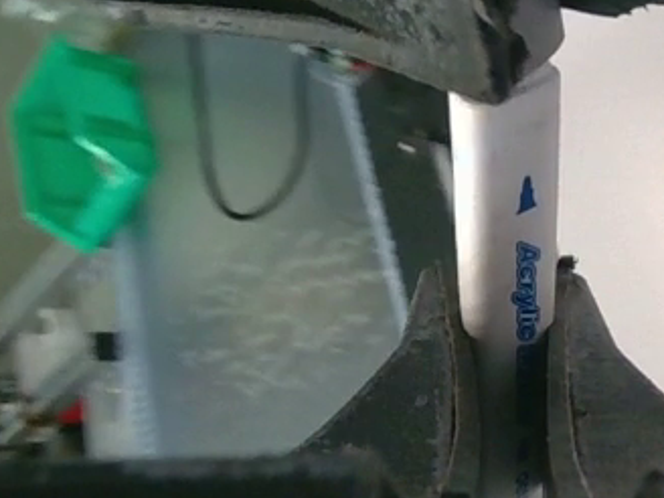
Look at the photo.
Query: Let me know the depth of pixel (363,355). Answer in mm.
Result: 619
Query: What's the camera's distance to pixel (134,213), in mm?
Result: 914
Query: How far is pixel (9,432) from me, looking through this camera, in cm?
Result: 103.0
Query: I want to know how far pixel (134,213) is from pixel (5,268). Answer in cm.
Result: 124.6
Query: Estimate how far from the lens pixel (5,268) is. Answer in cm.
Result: 205.8
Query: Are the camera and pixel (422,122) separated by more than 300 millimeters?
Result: Yes
